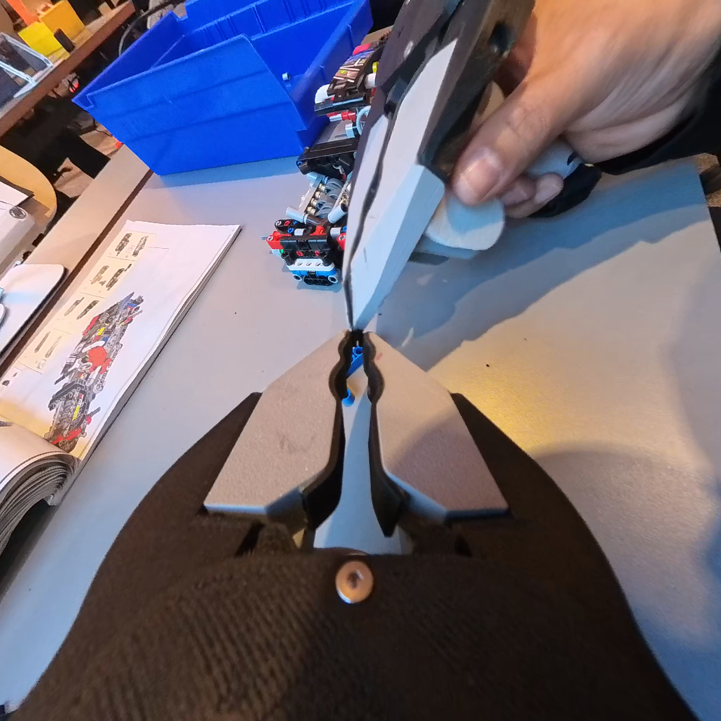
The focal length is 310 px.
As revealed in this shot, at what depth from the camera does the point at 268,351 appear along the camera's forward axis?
0.733 feet

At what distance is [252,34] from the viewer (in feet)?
1.381

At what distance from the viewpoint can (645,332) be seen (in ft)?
0.495

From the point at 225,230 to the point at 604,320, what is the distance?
0.320 m

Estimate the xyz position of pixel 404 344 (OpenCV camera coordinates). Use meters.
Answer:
(0.026, -0.009, 0.191)

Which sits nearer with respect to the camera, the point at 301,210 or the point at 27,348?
the point at 301,210

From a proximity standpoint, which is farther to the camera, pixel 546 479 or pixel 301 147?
pixel 301 147

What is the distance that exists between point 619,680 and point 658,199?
23.7cm

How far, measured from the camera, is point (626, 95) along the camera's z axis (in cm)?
12.2

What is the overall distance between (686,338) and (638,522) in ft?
0.285

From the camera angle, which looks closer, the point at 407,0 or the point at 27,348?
the point at 407,0

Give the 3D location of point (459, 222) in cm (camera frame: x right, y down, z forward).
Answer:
(4.1, -5.8, 13.2)

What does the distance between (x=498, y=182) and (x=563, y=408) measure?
0.104 metres

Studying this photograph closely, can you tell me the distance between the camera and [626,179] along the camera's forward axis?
19.4cm

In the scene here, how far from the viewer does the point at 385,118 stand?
0.469 ft

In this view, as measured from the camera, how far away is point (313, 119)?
31.0cm

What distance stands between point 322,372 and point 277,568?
6.2 centimetres

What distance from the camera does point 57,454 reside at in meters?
0.213

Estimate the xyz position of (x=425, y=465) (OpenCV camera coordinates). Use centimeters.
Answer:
(1.5, 2.5, 7.3)

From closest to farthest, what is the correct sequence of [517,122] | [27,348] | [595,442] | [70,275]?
[517,122] < [595,442] < [27,348] < [70,275]

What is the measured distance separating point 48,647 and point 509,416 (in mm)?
283

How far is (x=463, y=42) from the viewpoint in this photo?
0.326 feet

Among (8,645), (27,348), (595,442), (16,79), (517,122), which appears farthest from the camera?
(16,79)
